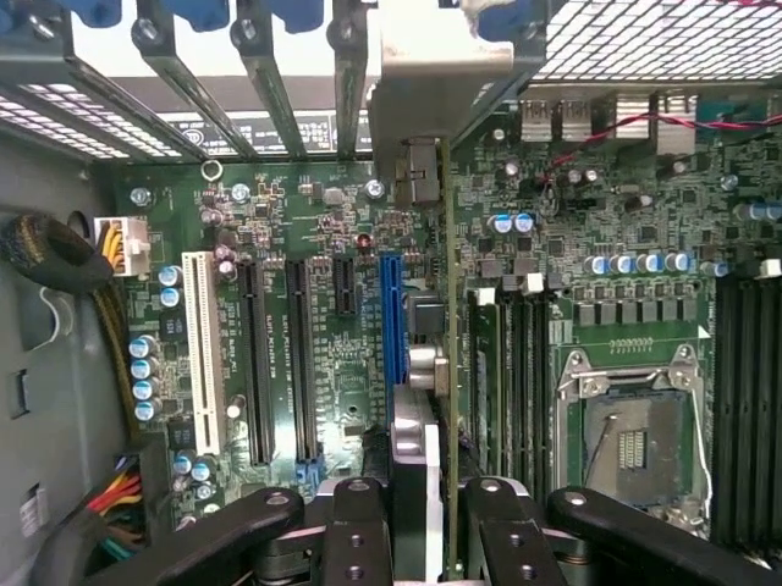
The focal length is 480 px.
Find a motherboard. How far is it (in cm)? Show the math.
Position in the image: (295, 296)
Edges: (128, 313), (718, 324)
Apparent size = √((718 − 128)² + (324 − 313)²) = 590 px
Actual size ≈ 27.5 cm
Distance from the camera = focal length × actual size ÷ apparent size = 480 × 27.5 ÷ 590 = 22.4 cm
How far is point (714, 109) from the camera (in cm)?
21.3
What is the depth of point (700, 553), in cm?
8.1
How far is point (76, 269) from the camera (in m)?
0.153
